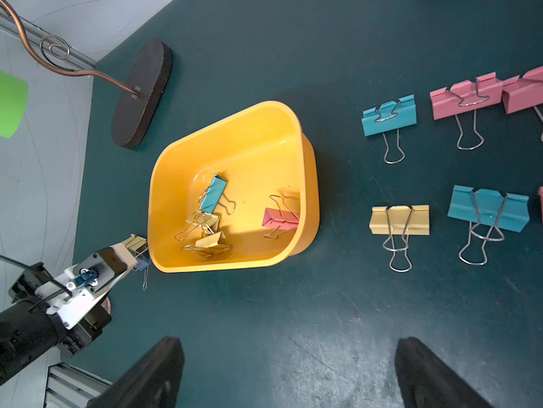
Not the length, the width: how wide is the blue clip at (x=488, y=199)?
About 29mm
